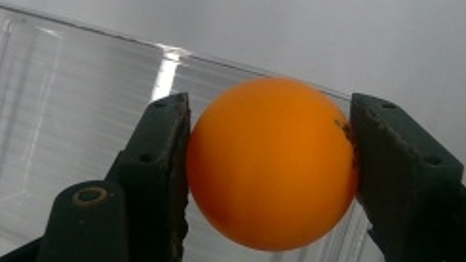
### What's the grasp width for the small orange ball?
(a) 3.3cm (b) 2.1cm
a

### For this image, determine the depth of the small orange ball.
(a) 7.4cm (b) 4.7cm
a

